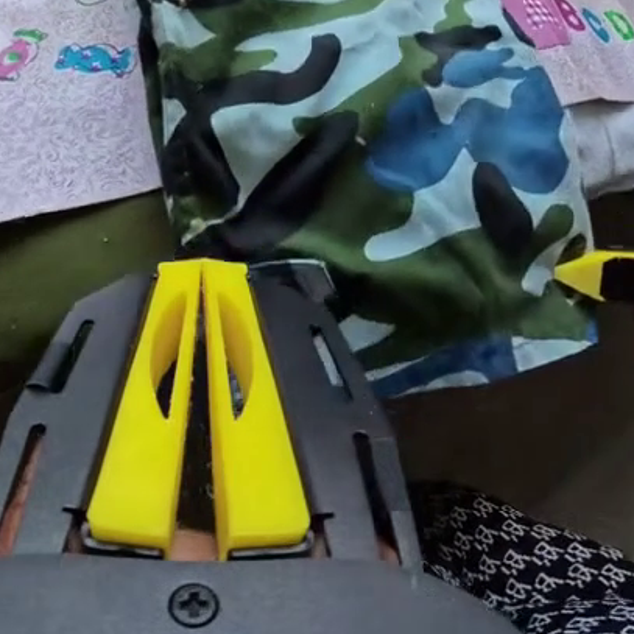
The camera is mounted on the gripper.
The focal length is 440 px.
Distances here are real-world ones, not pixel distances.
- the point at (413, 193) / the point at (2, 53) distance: 26.1 cm
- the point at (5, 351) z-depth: 19.4 cm
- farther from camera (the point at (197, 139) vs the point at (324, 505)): the point at (197, 139)
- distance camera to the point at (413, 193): 24.1 cm
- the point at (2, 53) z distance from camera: 18.5 cm
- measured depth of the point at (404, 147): 24.2 cm
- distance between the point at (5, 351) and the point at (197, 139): 15.4 cm
